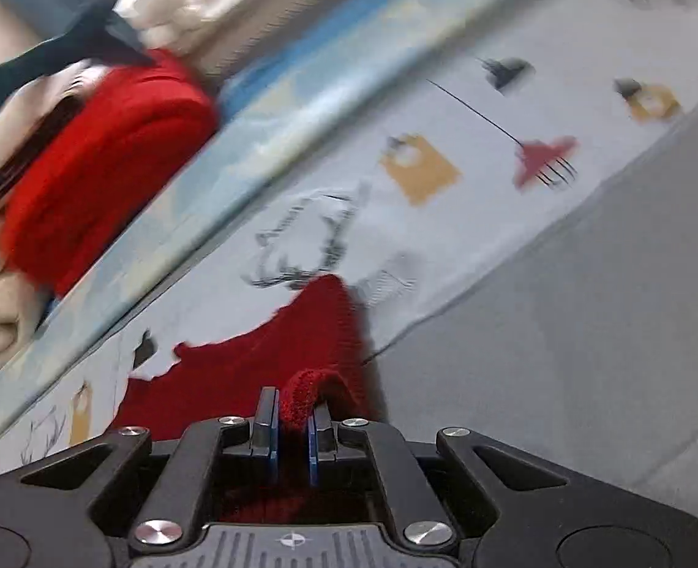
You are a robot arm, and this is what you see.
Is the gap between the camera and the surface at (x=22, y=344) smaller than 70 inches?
Yep.
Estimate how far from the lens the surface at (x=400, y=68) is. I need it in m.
0.601 meters.
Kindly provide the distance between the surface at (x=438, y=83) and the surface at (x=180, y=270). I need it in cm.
45.8 centimeters.
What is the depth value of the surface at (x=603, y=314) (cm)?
28.2 centimeters.
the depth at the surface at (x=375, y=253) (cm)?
44.3 centimeters.
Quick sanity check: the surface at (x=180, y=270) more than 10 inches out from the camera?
Yep.
